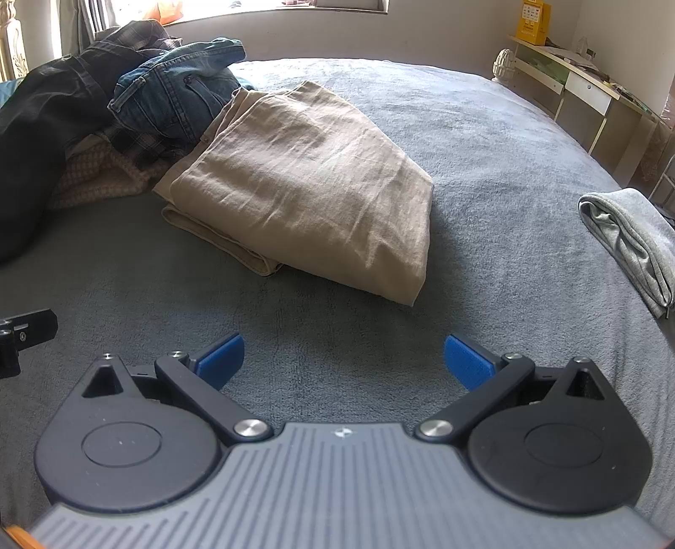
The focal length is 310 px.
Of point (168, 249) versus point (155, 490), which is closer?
point (155, 490)

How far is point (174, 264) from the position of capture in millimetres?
280

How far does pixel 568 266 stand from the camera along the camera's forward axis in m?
0.313

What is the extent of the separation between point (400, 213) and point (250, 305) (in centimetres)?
16.1

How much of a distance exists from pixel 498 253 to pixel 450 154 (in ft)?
0.738

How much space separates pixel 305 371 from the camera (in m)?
0.224

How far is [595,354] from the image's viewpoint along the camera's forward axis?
0.237 m

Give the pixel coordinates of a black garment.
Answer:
(30,139)

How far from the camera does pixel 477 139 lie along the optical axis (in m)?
0.526

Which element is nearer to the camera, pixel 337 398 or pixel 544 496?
pixel 544 496

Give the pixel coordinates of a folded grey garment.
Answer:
[633, 245]

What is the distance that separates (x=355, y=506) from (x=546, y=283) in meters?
0.337

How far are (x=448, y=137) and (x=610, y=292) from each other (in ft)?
1.241

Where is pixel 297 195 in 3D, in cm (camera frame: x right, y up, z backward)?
(-4.2, 7.3, -27.7)

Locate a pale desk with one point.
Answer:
(582,89)

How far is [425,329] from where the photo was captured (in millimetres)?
253

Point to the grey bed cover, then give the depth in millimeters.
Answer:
[485, 139], 529 millimeters

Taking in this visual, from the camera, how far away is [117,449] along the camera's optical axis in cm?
4.5

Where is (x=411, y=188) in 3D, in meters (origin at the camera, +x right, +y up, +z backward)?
(0.072, 0.094, -0.323)

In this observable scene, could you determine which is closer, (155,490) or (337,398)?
(155,490)

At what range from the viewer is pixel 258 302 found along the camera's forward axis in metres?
0.260
